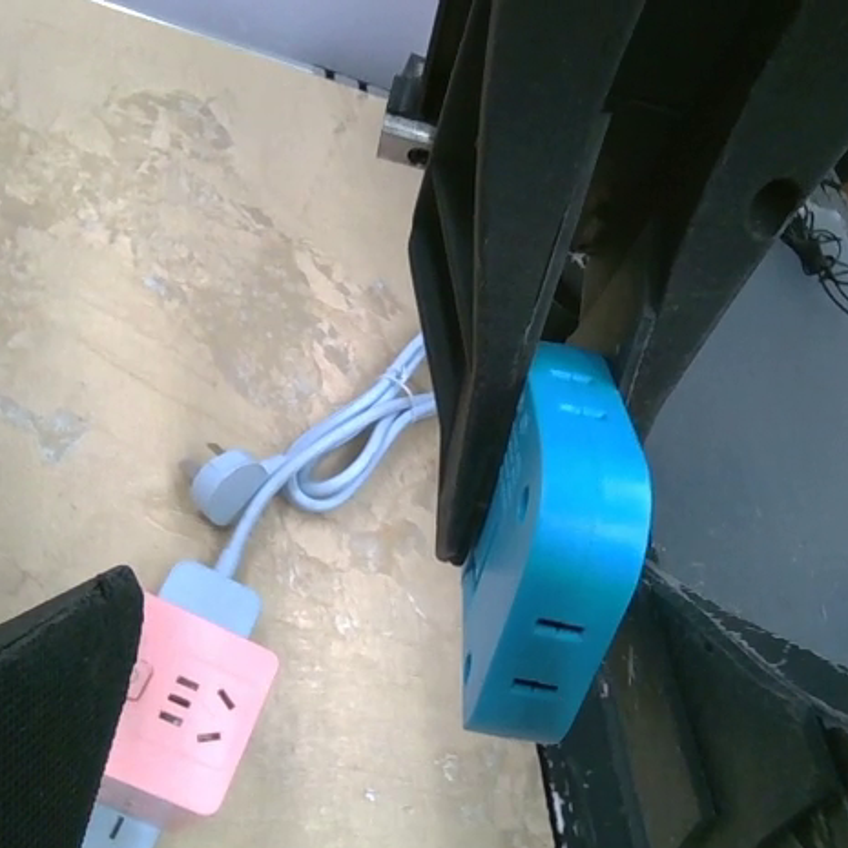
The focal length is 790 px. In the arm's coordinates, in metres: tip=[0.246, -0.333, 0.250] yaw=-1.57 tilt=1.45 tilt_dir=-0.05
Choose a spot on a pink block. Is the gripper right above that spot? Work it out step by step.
Pink block: at (205, 673)
Going straight down, the gripper lands at: (223, 748)
Offset right in the picture ≈ -0.010 m
Offset up in the picture ≈ 0.024 m
Picture right, in the arm's axes = (cos(yaw), sin(yaw)) = (cos(-1.57), sin(-1.57)) = (0.001, -1.000)
Picture up, in the arm's axes = (-sin(yaw), cos(yaw)) = (1.000, 0.001)
Move = offset right * picture right + offset up * picture up = -0.010 * (0.001, -1.000) + 0.024 * (1.000, 0.001) = (0.024, 0.010) m
New position = tip + move = (0.246, -0.333) + (0.024, 0.010) = (0.270, -0.323) m
Distance to move = sqrt(0.024^2 + 0.010^2) = 0.026 m
Lined up (within 0.02 m)? 0.026 >= 0.02, so no
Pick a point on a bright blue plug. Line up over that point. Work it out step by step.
Bright blue plug: at (555, 566)
Going straight down, the gripper lands at: (223, 748)
Offset right in the picture ≈ 0.010 m
Offset up in the picture ≈ -0.015 m (as if seen from straight overhead; perspective puts the point's pixel above the landing spot)
Picture right, in the arm's axes = (cos(yaw), sin(yaw)) = (cos(-1.57), sin(-1.57)) = (0.001, -1.000)
Picture up, in the arm's axes = (-sin(yaw), cos(yaw)) = (1.000, 0.001)
Move = offset right * picture right + offset up * picture up = 0.010 * (0.001, -1.000) + (-0.015) * (1.000, 0.001) = (-0.015, -0.010) m
New position = tip + move = (0.246, -0.333) + (-0.015, -0.010) = (0.231, -0.343) m
Distance to move = sqrt((-0.015)^2 + (-0.010)^2) = 0.018 m
Already lined up (within 0.02 m)? 0.018 < 0.02, so yes
